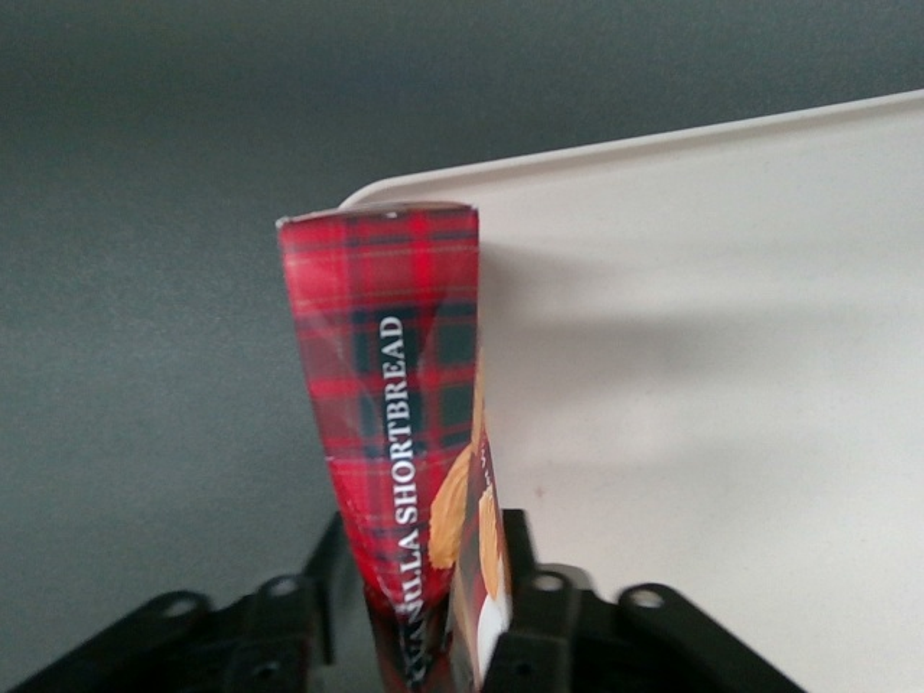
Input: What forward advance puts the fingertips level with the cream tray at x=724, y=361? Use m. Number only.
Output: 0.071
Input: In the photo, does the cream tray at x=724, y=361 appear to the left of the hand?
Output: Nope.
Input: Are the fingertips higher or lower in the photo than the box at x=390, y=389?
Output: Lower.
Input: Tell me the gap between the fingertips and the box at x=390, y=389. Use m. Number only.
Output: 0.074
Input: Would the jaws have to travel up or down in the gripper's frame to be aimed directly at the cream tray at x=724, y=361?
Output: up
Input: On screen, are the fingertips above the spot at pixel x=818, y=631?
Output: Yep.
